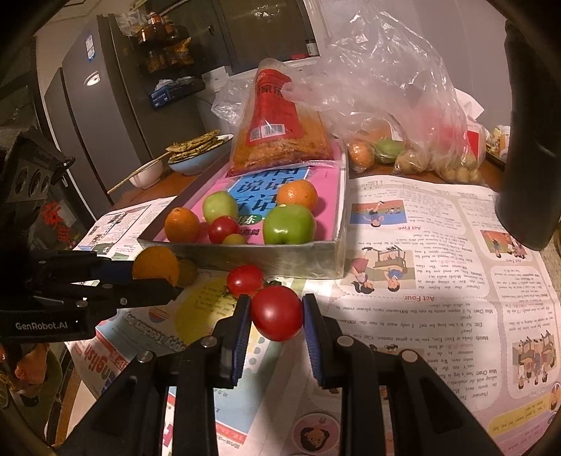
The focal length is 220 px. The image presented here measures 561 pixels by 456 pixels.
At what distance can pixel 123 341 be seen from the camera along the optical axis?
5.79 inches

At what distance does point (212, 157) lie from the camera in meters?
0.45

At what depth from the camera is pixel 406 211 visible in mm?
202

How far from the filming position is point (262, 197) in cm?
27.5

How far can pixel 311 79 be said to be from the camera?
0.30 m

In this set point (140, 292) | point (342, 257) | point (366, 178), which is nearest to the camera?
point (140, 292)

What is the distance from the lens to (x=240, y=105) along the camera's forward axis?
1.519ft

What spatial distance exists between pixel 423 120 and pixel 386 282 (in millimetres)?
223

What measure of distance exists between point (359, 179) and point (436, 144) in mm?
128

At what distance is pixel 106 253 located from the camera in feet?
0.96

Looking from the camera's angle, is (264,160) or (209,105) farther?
(209,105)

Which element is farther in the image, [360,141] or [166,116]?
[166,116]

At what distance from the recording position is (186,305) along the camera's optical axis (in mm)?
175

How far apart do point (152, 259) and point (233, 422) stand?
12.4 centimetres

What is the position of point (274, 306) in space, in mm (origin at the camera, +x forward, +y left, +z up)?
(103, 3, -39)

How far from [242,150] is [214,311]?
0.912 feet

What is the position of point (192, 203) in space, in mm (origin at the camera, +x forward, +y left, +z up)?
(310, 135, 40)

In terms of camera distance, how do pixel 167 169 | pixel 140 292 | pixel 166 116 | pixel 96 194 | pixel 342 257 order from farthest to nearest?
pixel 96 194, pixel 166 116, pixel 167 169, pixel 342 257, pixel 140 292

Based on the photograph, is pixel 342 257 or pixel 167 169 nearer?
pixel 342 257

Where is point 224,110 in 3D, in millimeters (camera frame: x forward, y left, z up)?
(466, 138, 293)

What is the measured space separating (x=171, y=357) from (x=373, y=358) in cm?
7.9

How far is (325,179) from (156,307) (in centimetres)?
25.7

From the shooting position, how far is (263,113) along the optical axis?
31.9 centimetres
